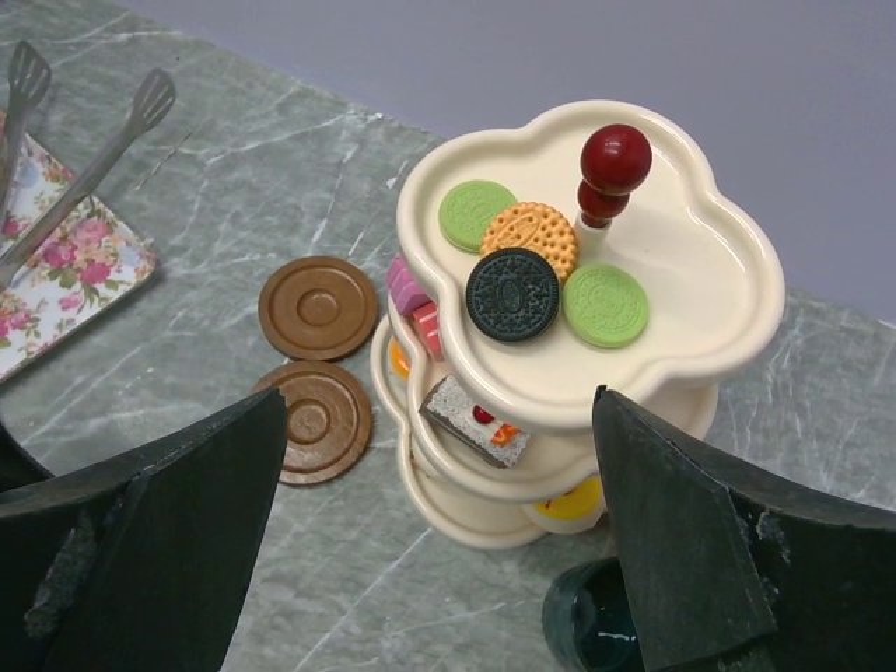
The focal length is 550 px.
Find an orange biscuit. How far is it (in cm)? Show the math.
Pixel: (536, 227)
Endpoints: (491, 222), (577, 251)
Size in pixels = sqrt((577 - 491)**2 + (251 - 222)**2) = 91 px
Actual size ~ 4.6 cm
Distance from the camera = focal length * actual size / size in pixels = 550 * 4.6 / 91 = 27.8 cm
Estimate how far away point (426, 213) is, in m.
0.302
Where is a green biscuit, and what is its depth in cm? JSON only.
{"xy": [468, 209], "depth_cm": 29.9}
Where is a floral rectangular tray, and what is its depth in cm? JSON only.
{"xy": [94, 259], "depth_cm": 50.9}
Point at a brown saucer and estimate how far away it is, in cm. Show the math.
Pixel: (318, 307)
Endpoints: (258, 308), (377, 308)
Size in pixels = 377 - 258 = 119 px
Actual size ~ 10.9 cm
Distance from the camera = focal length * actual size / size in pixels = 550 * 10.9 / 119 = 50.4 cm
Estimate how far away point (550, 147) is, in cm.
32.2
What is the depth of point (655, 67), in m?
0.500
